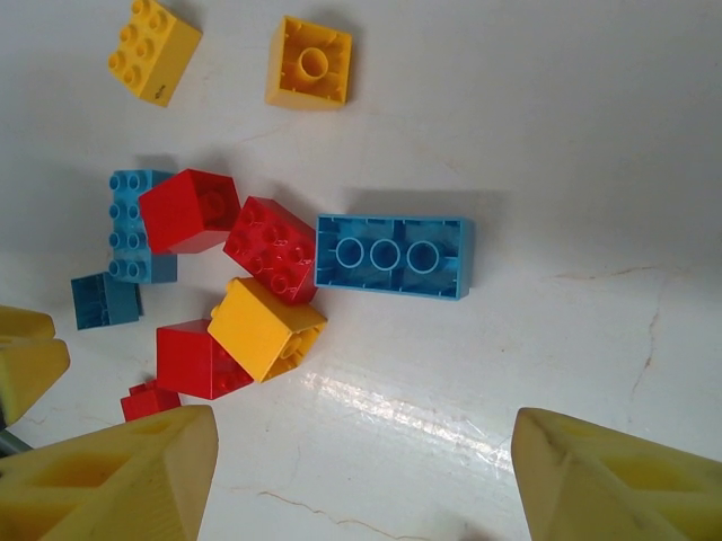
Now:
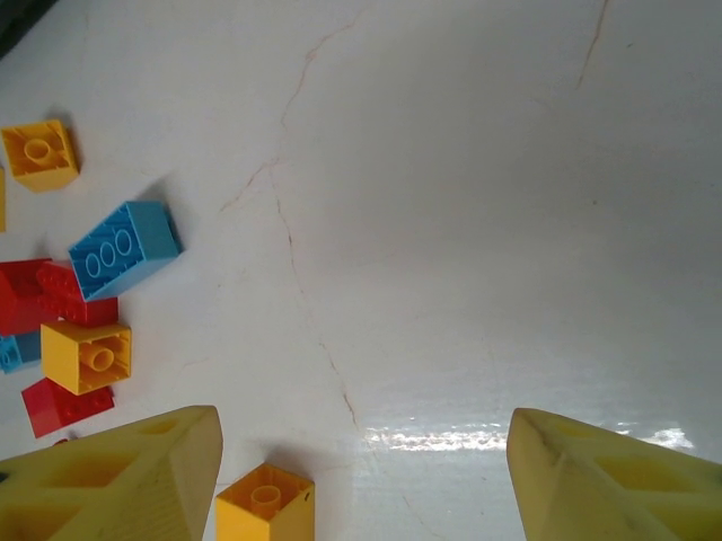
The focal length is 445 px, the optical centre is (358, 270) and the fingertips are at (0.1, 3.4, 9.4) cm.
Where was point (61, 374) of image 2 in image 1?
[239, 346]
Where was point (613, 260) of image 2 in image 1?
out of view
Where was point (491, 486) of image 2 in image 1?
out of view
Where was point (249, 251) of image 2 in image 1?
[575, 341]
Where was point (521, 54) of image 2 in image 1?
out of view
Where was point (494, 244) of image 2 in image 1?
out of view
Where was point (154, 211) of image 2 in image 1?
[470, 235]
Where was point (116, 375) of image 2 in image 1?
[289, 365]
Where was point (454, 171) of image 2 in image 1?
out of view
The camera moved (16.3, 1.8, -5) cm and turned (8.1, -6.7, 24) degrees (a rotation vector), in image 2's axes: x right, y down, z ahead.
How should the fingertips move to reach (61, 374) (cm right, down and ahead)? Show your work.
Same point in image 1: (239, 346)
Lens distortion: small
With the camera's turn undone = (239, 346) rotated by (-8.1, 6.7, -24) degrees = (343, 442)
Shift in x = 343 - 61 = 282 px
Pixels from centre = 343 - 358 = -15 px
Depth = (focal length * move right - pixels from centre * move ahead) / shift = (445 * 16.3 - (-15) * (-5)) / 282 = (7253.5 - 75) / 282 = 7178.5 / 282 = 25.5 cm
Right of the camera ~ -17.3 cm
Down from the camera ~ 6.1 cm
From the fingertips = (right, down, depth) - fingertips = (-17.3, 6.1, 25.5) - (0.1, 3.4, 9.4) = (-17.4, 2.7, 16.1) cm
Between the fingers? no
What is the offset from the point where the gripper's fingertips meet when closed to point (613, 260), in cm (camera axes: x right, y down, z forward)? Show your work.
Same point in image 1: out of view, so can't triangulate
Depth by eye ~ 13.3 cm
Right of the camera = (x - centre x) * depth / focal length = (613 - 358) * 13.3 / 445 = 7.6 cm
Down from the camera = (y - centre y) * depth / focal length = (260 - 270) * 13.3 / 445 = -0.3 cm
From the fingertips = (right, down, depth) - fingertips = (7.6, -0.3, 13.3) - (0.1, 3.4, 9.4) = (7.5, -3.7, 3.9) cm
Between the fingers? no
